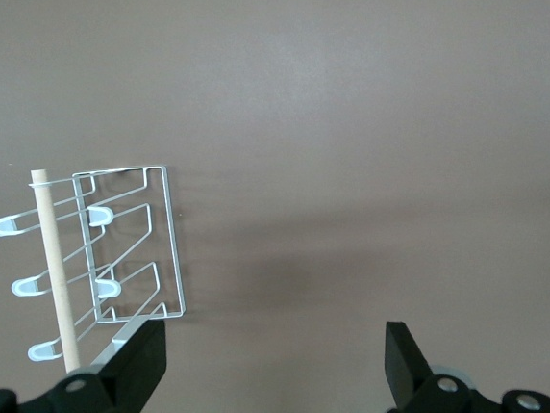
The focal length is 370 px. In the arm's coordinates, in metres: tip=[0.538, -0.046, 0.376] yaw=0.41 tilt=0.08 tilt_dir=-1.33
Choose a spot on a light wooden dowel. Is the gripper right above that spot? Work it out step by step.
Light wooden dowel: pixel (38, 176)
Where the gripper would land: (297, 186)
Gap right in the picture ≈ -0.250 m
Gap up in the picture ≈ 0.044 m
Picture right, in the arm's axes = (cos(yaw), sin(yaw)) = (cos(0.41), sin(0.41)) = (0.917, 0.399)
Picture up, in the arm's axes = (-sin(yaw), cos(yaw)) = (-0.399, 0.917)
Move = gap right × picture right + gap up × picture up = -0.250 × (0.917, 0.399) + 0.044 × (-0.399, 0.917) = (-0.247, -0.059) m
Target = tip + move = (0.538, -0.046) + (-0.247, -0.059) = (0.291, -0.105) m
Distance to move = √((-0.247)² + (-0.059)²) = 0.254 m
Lined up (within 0.02 m)? 0.254 ≥ 0.02, so no
